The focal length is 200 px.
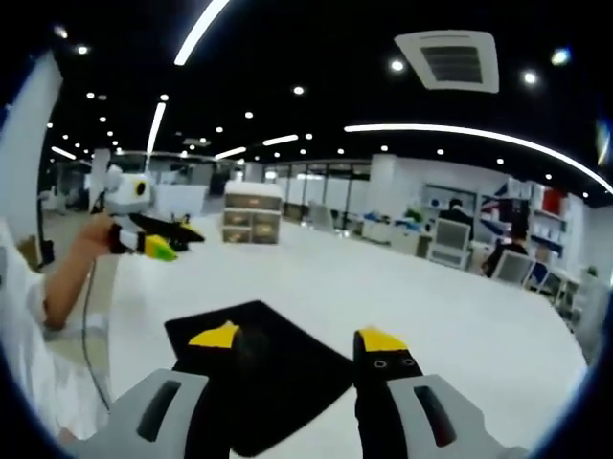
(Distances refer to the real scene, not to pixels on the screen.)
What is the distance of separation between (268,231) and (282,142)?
538.9cm

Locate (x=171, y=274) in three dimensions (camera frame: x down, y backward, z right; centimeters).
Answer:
(9.7, -43.5, -33.1)

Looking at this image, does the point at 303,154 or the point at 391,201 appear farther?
the point at 303,154

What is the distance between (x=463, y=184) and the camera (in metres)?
3.671

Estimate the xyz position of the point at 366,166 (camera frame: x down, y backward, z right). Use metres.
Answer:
(-1.942, -5.196, 1.780)

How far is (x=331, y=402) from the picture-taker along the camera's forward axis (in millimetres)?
177

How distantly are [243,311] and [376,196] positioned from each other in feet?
18.053

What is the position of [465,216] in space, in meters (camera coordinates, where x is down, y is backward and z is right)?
(-0.235, -1.783, 1.883)

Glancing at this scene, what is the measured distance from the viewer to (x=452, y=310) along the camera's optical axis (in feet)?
1.303

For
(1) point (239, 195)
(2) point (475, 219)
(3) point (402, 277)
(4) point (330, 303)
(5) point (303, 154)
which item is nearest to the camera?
(4) point (330, 303)

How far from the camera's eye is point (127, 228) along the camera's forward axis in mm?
209

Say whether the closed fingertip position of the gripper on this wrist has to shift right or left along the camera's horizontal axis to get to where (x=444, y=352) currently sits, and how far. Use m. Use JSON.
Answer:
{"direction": "right", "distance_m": 0.243}

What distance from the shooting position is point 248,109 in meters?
3.606

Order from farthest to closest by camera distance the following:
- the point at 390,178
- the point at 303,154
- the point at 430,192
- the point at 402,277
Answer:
the point at 303,154 → the point at 390,178 → the point at 430,192 → the point at 402,277

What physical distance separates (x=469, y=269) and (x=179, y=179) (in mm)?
7115

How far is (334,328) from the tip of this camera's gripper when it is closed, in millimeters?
240

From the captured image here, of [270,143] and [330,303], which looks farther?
[270,143]

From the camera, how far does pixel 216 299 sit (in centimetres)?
37.5

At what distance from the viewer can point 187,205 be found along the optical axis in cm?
121.1

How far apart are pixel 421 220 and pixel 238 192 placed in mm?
3015

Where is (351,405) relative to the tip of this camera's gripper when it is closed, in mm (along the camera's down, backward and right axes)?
(144, -44, 47)

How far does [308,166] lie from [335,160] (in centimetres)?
78.1

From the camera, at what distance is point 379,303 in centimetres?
44.0

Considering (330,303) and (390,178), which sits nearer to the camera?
(330,303)

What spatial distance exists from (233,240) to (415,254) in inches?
95.73

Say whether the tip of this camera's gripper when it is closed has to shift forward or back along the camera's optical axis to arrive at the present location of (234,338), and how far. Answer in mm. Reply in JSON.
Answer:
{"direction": "back", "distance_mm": 40}

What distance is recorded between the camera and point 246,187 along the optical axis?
0.765 m
